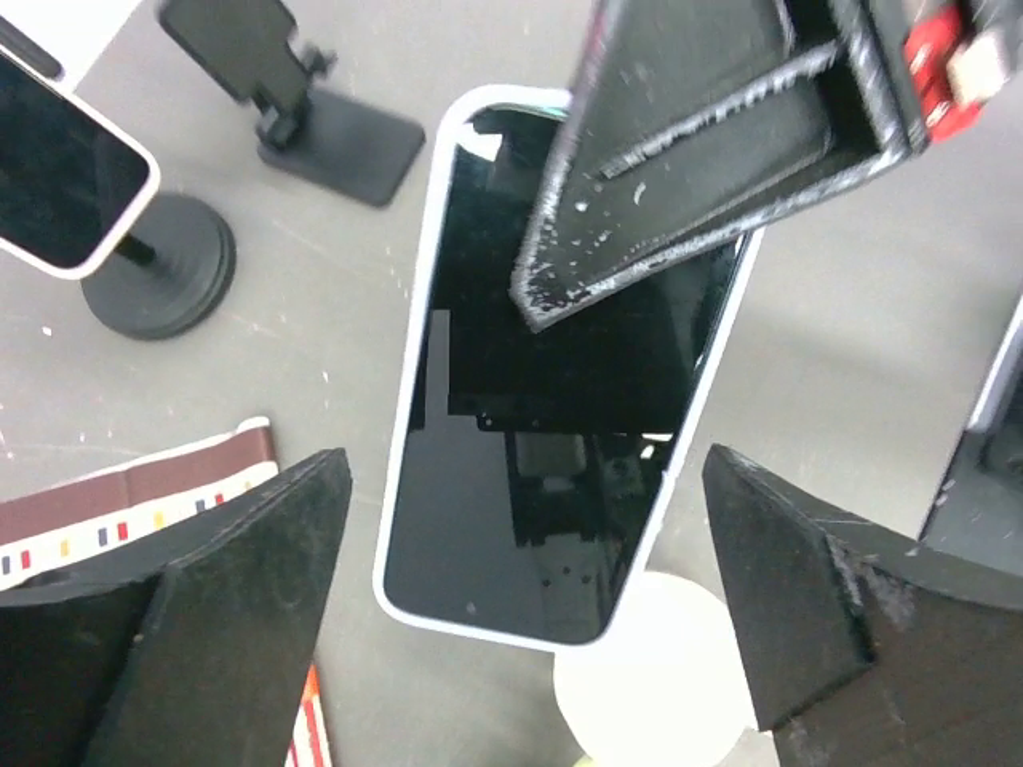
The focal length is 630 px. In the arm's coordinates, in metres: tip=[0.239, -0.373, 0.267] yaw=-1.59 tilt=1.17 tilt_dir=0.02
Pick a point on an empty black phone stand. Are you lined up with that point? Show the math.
Empty black phone stand: at (296, 96)
Going straight down, the gripper lands at: (531, 475)
Offset right in the picture ≈ -0.174 m
Offset up in the picture ≈ 0.282 m
Picture right, in the arm's axes = (cos(yaw), sin(yaw)) = (cos(-1.59), sin(-1.59)) = (-0.019, -1.000)
Picture up, in the arm's axes = (-sin(yaw), cos(yaw)) = (1.000, -0.019)
Move = offset right · picture right + offset up · picture up = -0.174 · (-0.019, -1.000) + 0.282 · (1.000, -0.019) = (0.285, 0.169) m
Goal = tip + move = (0.239, -0.373) + (0.285, 0.169) = (0.524, -0.204) m
Length of the move = √(0.285² + 0.169²) = 0.331 m
Lined up (within 0.02 m)? 0.331 ≥ 0.02, so no
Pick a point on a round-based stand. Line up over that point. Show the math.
Round-based stand: at (162, 264)
Going straight down, the gripper lands at: (531, 475)
Offset right in the picture ≈ -0.282 m
Offset up in the picture ≈ 0.184 m
Picture right, in the arm's axes = (cos(yaw), sin(yaw)) = (cos(-1.59), sin(-1.59)) = (-0.019, -1.000)
Picture up, in the arm's axes = (-sin(yaw), cos(yaw)) = (1.000, -0.019)
Move = offset right · picture right + offset up · picture up = -0.282 · (-0.019, -1.000) + 0.184 · (1.000, -0.019) = (0.189, 0.279) m
Goal = tip + move = (0.239, -0.373) + (0.189, 0.279) = (0.428, -0.094) m
Length of the move = √(0.189² + 0.279²) = 0.337 m
Lined up before moving (within 0.02 m)? 0.337 ≥ 0.02, so no
